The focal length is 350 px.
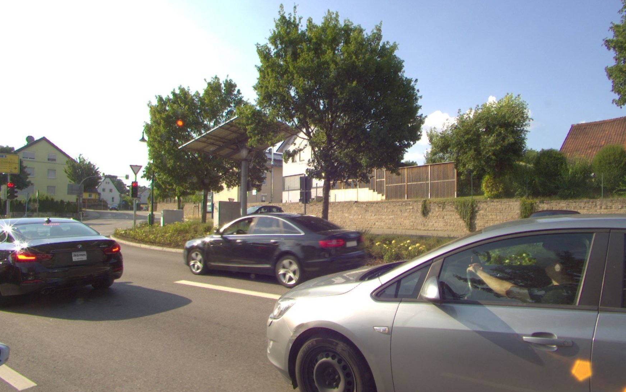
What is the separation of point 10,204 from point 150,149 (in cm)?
4309

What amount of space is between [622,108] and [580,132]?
32.9m

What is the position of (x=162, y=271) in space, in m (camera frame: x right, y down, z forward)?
(-3.78, 1.84, 8.94)

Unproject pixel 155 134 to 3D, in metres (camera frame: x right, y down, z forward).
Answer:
(-7.62, -2.86, 17.48)

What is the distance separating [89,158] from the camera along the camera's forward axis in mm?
57825

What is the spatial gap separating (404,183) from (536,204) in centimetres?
1060

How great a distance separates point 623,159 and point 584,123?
80.7 feet

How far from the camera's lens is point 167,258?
11365 mm

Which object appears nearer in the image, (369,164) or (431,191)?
(369,164)

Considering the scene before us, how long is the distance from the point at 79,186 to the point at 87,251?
54.7 meters

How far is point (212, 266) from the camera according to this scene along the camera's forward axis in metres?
8.24

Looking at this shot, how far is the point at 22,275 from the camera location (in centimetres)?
536

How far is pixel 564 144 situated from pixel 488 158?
67.4 ft

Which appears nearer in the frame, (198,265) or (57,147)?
(198,265)

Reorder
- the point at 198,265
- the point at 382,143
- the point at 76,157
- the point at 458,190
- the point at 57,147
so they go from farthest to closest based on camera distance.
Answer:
the point at 57,147, the point at 76,157, the point at 458,190, the point at 382,143, the point at 198,265

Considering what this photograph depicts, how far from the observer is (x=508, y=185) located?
72.3 feet

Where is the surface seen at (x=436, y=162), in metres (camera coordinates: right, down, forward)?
(9.77, -2.49, 27.68)

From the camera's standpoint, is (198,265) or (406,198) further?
(406,198)

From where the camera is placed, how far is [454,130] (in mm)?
21142

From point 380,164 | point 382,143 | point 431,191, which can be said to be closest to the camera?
point 382,143

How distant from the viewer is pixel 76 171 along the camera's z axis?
181ft

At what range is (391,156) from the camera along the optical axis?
11.4 m

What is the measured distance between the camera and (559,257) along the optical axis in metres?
2.17
